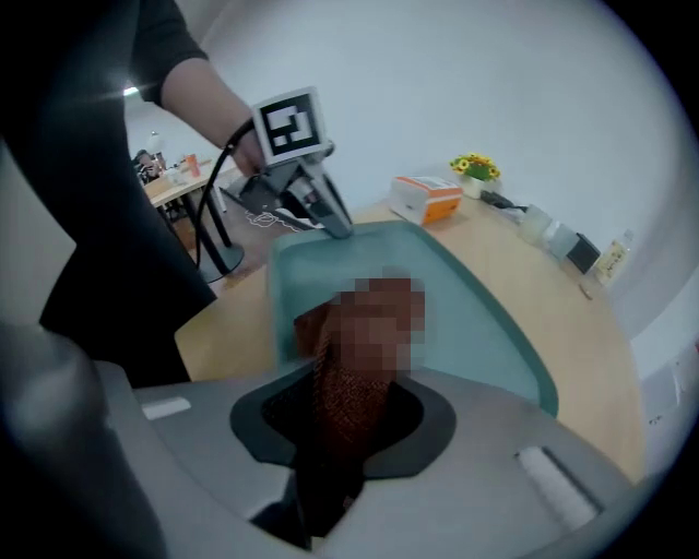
Between the tray at pixel <470, 318> and the cloth at pixel <347, 383>, the object deeper in the scene is the tray.
The camera's distance to the spot at pixel <454, 349> comes out to 0.134 metres.
Between the spot at pixel <241, 249> and the spot at pixel <484, 373>, the nearer to the camera turns out to be the spot at pixel <484, 373>.
The spot at pixel <303, 311> appears at a camera distance of 0.157 metres.
From the viewpoint, the spot at pixel <244, 214> is farther than the spot at pixel <294, 375> by approximately 1.795 metres.
The photo places the spot at pixel <210, 364> at a depth of 0.114 metres.
